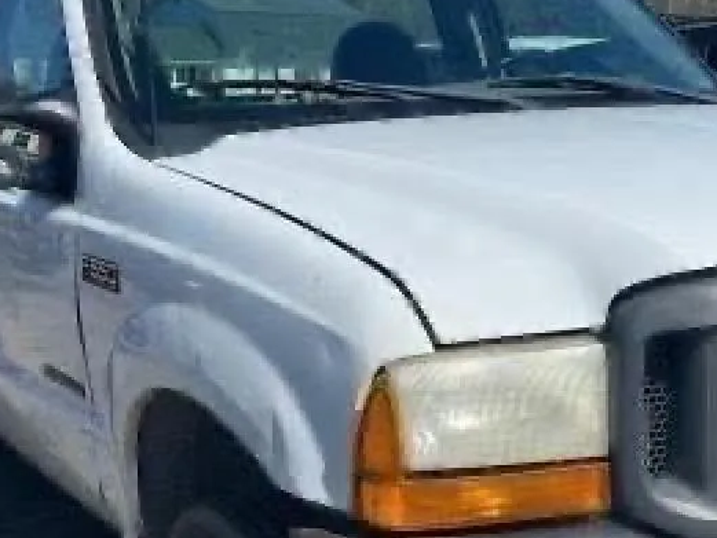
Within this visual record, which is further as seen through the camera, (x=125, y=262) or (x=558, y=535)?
(x=125, y=262)

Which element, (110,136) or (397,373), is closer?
(397,373)

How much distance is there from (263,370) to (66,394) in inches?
52.0

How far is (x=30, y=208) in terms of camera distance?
383cm

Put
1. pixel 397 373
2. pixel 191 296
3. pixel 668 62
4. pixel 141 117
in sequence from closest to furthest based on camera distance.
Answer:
pixel 397 373
pixel 191 296
pixel 141 117
pixel 668 62

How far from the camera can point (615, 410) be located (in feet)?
7.68

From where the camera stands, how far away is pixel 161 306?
3053 millimetres

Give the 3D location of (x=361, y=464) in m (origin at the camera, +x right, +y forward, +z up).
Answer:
(0.00, 2.37, -0.31)

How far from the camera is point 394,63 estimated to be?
12.5 ft

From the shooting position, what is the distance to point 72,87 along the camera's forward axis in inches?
144

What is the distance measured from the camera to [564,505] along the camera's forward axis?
2.36 meters

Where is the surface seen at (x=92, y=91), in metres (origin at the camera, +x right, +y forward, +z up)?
(-0.60, 3.56, 0.40)

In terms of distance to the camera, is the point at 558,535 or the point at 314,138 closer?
the point at 558,535

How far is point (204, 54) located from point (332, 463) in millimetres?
1482

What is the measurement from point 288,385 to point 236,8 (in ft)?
4.78

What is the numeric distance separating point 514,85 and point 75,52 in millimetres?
1055

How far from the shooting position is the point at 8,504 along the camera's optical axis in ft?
19.9

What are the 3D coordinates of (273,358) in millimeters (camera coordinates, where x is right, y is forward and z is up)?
(-145, 2593, -154)

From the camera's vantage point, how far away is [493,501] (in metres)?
2.34

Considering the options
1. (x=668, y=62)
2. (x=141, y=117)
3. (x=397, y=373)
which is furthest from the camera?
(x=668, y=62)

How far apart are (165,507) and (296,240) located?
0.81 metres

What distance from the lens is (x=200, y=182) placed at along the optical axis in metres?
3.09

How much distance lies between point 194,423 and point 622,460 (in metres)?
0.99
